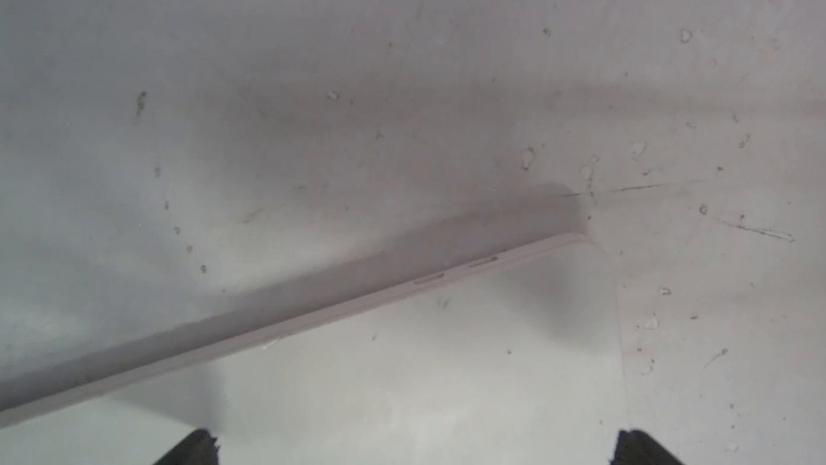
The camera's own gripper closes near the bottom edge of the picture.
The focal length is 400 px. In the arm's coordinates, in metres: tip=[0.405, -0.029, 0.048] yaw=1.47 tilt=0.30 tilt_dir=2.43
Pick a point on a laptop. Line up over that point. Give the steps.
Laptop: at (356, 369)
Going straight down, the gripper lands at: (410, 392)
Offset right in the image ≈ -0.015 m
Offset up in the image ≈ 0.009 m
Image right, in the arm's axes = (cos(yaw), sin(yaw)) = (cos(1.47), sin(1.47)) = (0.101, 0.995)
Image up, in the arm's axes = (-sin(yaw), cos(yaw)) = (-0.995, 0.101)
Move = offset right · image right + offset up · image up = -0.015 · (0.101, 0.995) + 0.009 · (-0.995, 0.101) = (-0.010, -0.014) m
Goal = tip + move = (0.405, -0.029) + (-0.010, -0.014) = (0.395, -0.043) m
Distance to move = √((-0.010)² + (-0.014)²) = 0.017 m
Already lined up (within 0.02 m)? 0.017 < 0.02, so yes
